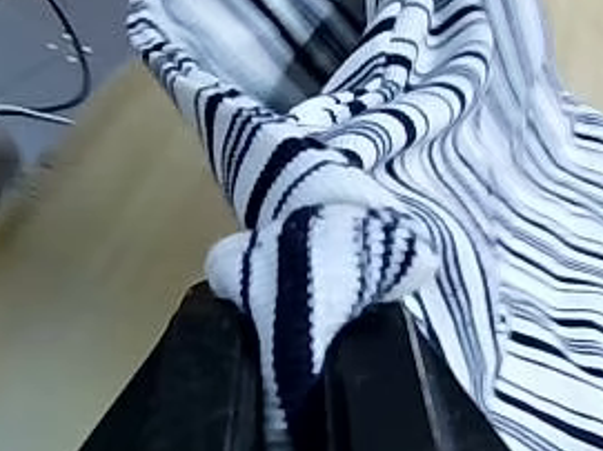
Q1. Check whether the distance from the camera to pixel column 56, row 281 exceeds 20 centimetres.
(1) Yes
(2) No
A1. 2

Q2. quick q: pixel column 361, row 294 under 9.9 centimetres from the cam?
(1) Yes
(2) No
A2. 1

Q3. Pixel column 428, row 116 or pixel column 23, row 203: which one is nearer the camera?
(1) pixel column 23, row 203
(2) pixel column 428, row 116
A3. 2

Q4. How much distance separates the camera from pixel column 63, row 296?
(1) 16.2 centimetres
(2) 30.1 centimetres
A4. 1

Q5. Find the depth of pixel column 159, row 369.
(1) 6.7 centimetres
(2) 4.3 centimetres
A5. 1

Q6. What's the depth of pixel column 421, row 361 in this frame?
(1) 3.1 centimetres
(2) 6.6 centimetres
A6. 2

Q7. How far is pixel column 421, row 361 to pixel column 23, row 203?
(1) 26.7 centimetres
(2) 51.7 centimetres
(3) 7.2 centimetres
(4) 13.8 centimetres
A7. 4

